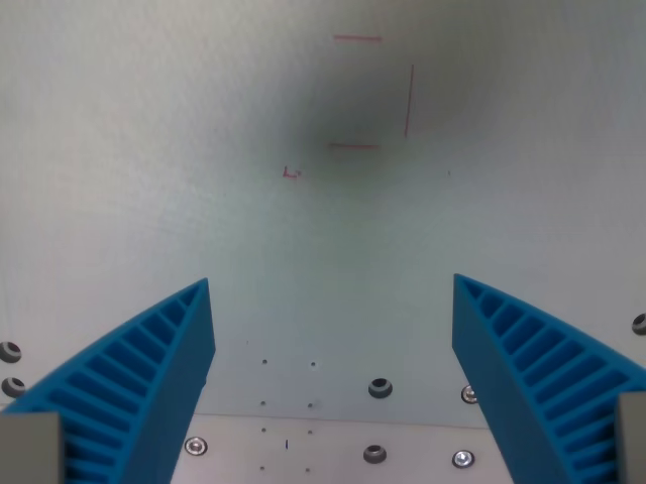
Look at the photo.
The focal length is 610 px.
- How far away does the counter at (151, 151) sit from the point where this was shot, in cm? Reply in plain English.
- The counter at (151, 151) lies at roughly 39.1 cm from the camera.
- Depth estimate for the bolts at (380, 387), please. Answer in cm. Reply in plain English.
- The distance between the lens and the bolts at (380, 387) is 47.1 cm.
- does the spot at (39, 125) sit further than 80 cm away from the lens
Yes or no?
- no
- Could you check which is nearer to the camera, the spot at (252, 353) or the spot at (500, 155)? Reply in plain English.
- Out of the spot at (252, 353) and the spot at (500, 155), closest to the camera is the spot at (500, 155).
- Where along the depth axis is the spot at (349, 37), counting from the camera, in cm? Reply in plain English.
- Seen from the camera, the spot at (349, 37) lies at a depth of 36.1 cm.
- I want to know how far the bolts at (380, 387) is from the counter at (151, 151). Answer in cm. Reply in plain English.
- In the real scene, the bolts at (380, 387) and the counter at (151, 151) are separated by 24.2 cm, point to point.
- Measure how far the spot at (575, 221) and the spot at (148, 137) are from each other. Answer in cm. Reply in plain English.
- The spot at (575, 221) and the spot at (148, 137) sit about 28.6 cm from each other.
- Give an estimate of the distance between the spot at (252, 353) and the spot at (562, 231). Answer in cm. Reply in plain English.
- Measured point to point, the spot at (252, 353) and the spot at (562, 231) are 23.7 cm apart.
